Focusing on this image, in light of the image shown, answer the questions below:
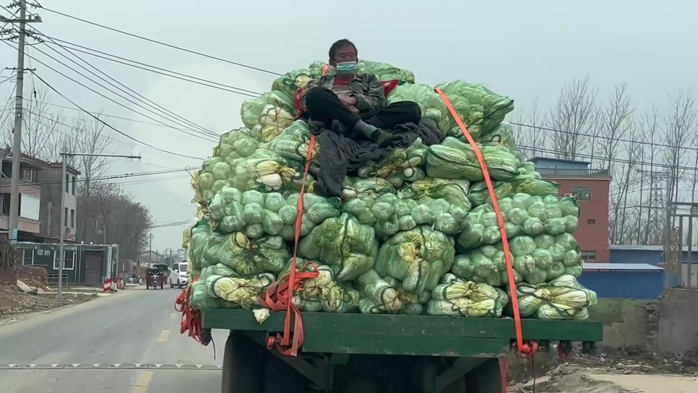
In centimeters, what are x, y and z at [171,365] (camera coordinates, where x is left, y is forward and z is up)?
(252, 1086, -239)

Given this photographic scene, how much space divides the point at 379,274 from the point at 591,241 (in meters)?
39.6

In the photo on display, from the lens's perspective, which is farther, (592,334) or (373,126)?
(373,126)

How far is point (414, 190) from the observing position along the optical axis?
468 centimetres

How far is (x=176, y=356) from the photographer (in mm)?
11922

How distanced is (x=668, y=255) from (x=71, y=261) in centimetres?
4428

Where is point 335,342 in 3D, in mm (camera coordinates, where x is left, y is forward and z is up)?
(73, 4090, -782)

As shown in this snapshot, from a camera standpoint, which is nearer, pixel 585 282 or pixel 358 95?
pixel 358 95

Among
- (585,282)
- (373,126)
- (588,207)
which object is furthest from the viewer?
(588,207)

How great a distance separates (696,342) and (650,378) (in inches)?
81.0

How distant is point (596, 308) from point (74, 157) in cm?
5556

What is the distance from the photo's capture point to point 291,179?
4582 mm

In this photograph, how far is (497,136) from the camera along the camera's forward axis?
5.59 metres

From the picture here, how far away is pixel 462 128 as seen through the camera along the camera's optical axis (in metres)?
5.29

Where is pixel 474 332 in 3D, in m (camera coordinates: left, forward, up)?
(-0.67, 4.08, -0.73)

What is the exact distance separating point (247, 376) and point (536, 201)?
218cm

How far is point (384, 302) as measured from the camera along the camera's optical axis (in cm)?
419

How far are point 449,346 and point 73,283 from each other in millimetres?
48856

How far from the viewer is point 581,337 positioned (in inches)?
159

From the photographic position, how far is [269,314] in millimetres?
4082

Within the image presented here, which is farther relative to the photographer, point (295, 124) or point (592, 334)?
point (295, 124)

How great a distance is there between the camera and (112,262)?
51.8 m

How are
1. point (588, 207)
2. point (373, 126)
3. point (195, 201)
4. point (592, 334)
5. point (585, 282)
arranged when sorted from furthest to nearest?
point (588, 207) > point (585, 282) > point (195, 201) > point (373, 126) > point (592, 334)
